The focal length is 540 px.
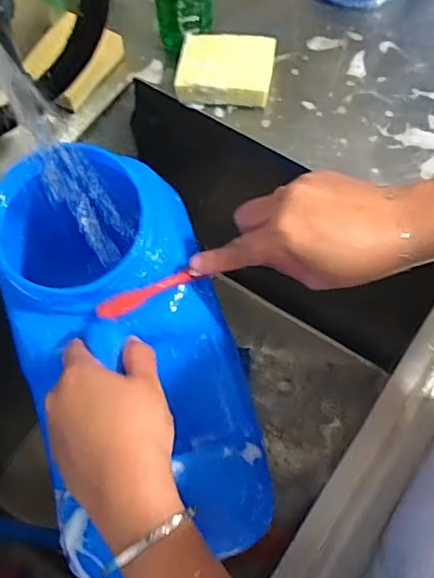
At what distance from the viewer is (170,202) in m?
0.458

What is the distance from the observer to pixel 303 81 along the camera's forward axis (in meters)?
0.658

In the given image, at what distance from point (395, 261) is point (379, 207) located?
36 millimetres

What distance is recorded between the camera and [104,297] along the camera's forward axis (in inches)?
15.78

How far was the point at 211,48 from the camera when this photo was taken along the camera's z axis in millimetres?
643

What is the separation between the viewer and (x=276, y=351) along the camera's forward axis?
0.897 meters

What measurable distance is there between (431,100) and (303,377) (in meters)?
0.436

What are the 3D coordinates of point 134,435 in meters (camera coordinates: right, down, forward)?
(-0.047, 0.088, 0.309)

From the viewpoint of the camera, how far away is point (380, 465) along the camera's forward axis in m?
0.462

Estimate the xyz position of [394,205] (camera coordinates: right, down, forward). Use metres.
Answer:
(0.115, -0.049, 0.359)

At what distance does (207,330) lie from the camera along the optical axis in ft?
1.455

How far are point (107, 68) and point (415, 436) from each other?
53.8 centimetres

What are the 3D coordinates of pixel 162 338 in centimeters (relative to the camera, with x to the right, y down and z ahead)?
(-4.1, 4.3, 41.9)

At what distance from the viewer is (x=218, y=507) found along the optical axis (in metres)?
0.353

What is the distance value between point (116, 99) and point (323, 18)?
263 mm

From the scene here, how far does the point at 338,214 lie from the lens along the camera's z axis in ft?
1.164
